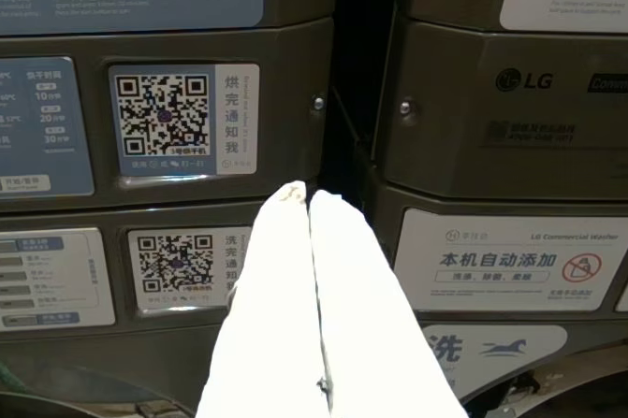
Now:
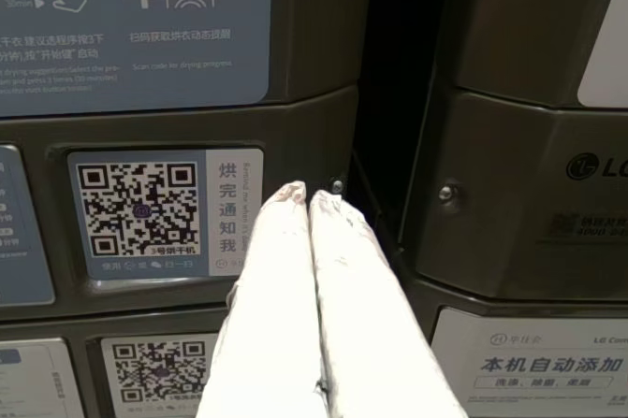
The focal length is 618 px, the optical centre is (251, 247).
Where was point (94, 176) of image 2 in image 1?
[128, 85]
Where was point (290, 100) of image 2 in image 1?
[280, 24]
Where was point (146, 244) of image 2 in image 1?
[167, 145]
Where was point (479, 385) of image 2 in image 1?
[439, 279]
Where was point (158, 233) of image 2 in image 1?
[177, 135]
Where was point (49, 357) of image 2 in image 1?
[86, 245]
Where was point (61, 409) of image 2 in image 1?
[94, 294]
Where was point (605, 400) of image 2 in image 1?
[544, 294]
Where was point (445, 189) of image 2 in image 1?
[405, 104]
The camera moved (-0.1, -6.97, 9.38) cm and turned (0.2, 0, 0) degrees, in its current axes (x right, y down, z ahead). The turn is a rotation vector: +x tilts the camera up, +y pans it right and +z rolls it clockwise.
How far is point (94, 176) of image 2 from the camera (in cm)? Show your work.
In image 1: (128, 85)
Lens distortion: small
With the camera's turn undone = (128, 85) rotated by (-0.2, 0, 0) degrees = (128, 87)
Parallax in y = 87 - 176 = -89 px
Pixels from centre = 87 - 247 = -160 px
Depth = (focal length * move down - pixels from centre * move ahead) / parallax = (618 * (-6.97) - (-160) * 9.38) / (-89) = (-4307.46 - (-1500.8)) / (-89) = -2806.66 / (-89) = 31.5 cm
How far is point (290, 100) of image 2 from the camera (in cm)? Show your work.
In image 1: (280, 24)
Lens distortion: small
With the camera's turn undone = (280, 24) rotated by (-0.2, 0, 0) degrees = (280, 26)
Parallax in y = 26 - 100 = -74 px
Pixels from centre = 26 - 247 = -221 px
Depth = (focal length * move down - pixels from centre * move ahead) / parallax = (618 * (-6.97) - (-221) * 9.38) / (-74) = (-4307.46 - (-2072.98)) / (-74) = -2234.48 / (-74) = 30.2 cm
